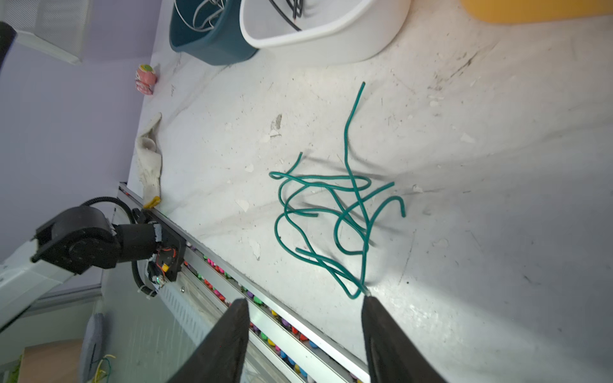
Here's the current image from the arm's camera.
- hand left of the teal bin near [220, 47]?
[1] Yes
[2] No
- 2
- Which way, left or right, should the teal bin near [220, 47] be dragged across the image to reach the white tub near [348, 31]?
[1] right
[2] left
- 1
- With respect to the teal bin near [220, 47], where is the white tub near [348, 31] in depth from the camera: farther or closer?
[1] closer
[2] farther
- 1
